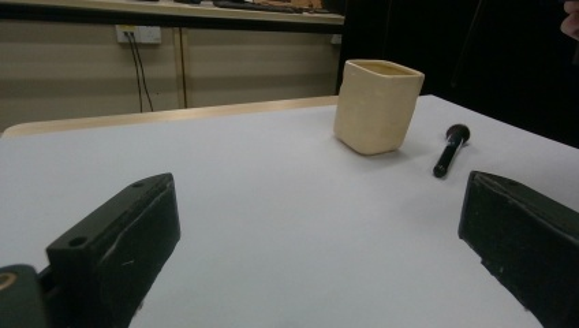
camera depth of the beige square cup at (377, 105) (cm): 35
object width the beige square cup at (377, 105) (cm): 10
